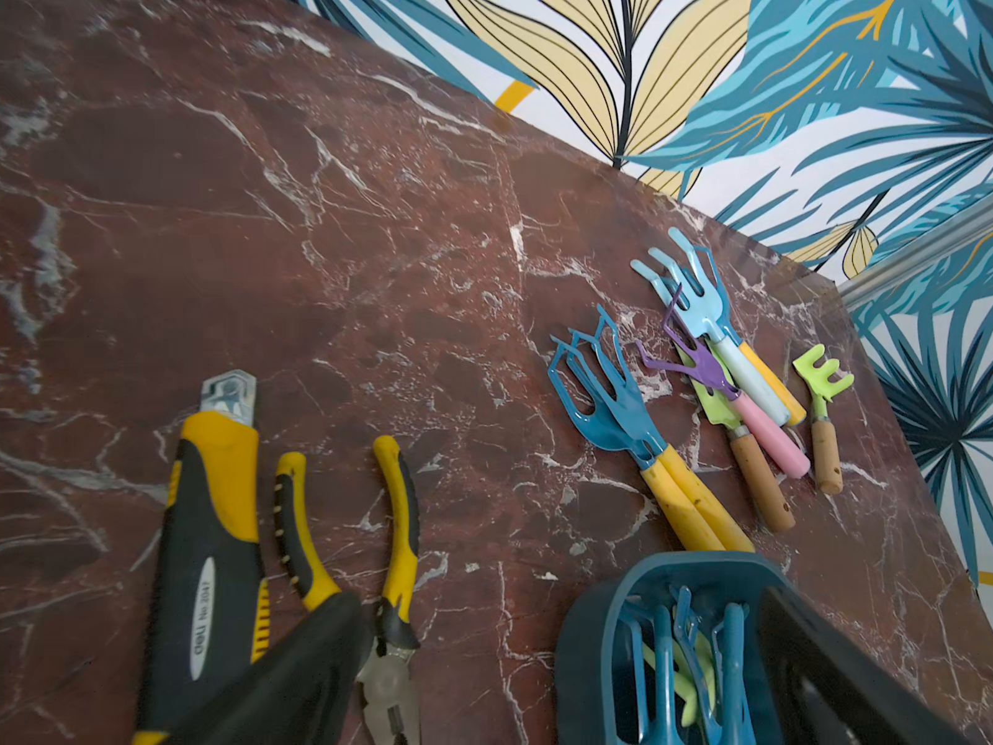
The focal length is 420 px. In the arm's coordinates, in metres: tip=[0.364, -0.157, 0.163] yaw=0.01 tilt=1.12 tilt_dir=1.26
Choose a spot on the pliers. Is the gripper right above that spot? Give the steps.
Pliers: at (388, 634)
Going straight down, the gripper lands at: (399, 627)
Error right in the picture ~ -0.004 m
Error up in the picture ~ -0.003 m
Picture right, in the arm's axes = (cos(yaw), sin(yaw)) = (cos(0.01), sin(0.01)) = (1.000, 0.010)
Picture up, in the arm's axes = (-sin(yaw), cos(yaw)) = (-0.010, 1.000)
Move = error right * picture right + error up * picture up = -0.004 * (1.000, 0.010) + (-0.003) * (-0.010, 1.000) = (-0.004, -0.003) m
Target = tip + move = (0.364, -0.157) + (-0.004, -0.003) = (0.360, -0.160) m
Length of the move = sqrt((-0.004)**2 + (-0.003)**2) = 0.005 m
Lined up (within 0.02 m)? 0.005 < 0.02, so yes
